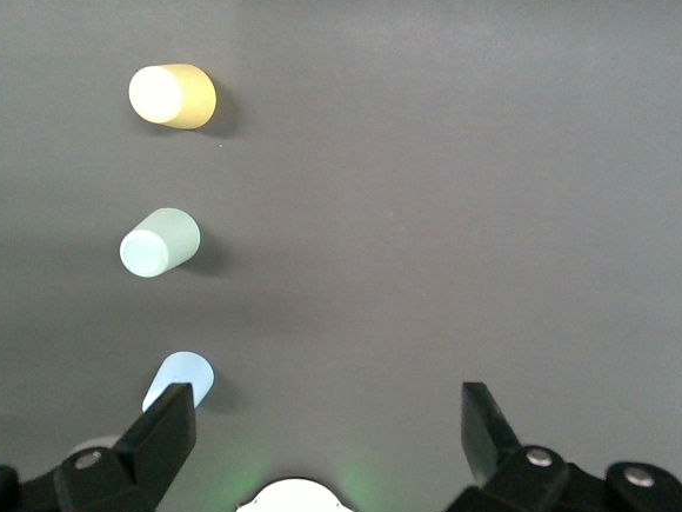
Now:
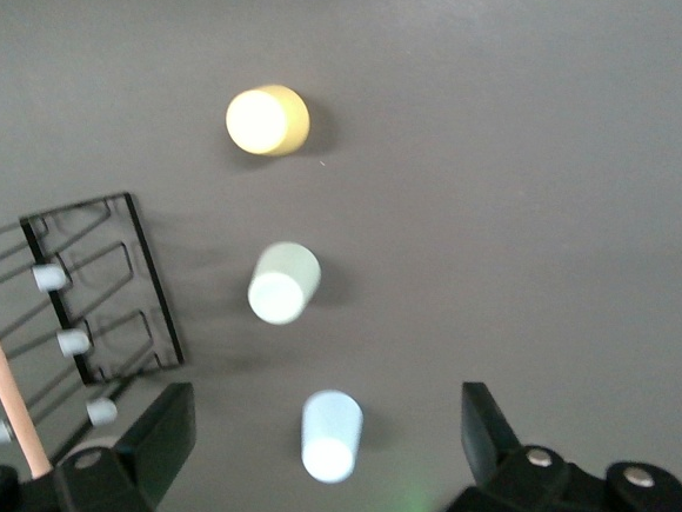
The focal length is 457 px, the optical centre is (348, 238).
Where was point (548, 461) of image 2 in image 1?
on the gripper
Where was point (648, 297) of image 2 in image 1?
[480, 328]
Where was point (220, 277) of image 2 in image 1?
[106, 225]
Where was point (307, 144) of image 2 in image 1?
[209, 124]
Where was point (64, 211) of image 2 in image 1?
out of view
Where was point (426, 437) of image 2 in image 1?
[267, 411]
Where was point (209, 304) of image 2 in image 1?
[91, 247]
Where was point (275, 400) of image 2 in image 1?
[135, 350]
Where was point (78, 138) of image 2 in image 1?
out of view
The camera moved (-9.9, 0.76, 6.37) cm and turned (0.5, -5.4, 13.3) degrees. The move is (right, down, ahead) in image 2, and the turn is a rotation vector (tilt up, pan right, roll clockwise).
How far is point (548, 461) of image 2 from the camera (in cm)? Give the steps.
Same point in image 1: it moves with the camera, so can't triangulate
Estimated depth ≈ 10.2 cm
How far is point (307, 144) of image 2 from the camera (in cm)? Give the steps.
Same point in image 1: (209, 124)
Lens distortion: small
Corrected for the turn = (209, 124) rotated by (-0.5, 5.4, -13.3) degrees = (234, 160)
Parallax in x = 234 − 307 = -73 px
Pixels from centre = 234 − 348 = -114 px
Depth = (focal length × move right − pixels from centre × move ahead) ÷ parallax = (457 × (-9.9) − (-114) × 6.37) ÷ (-73) = (-4524.3 − (-726.18)) ÷ (-73) = -3798.12 ÷ (-73) = 52.0 cm
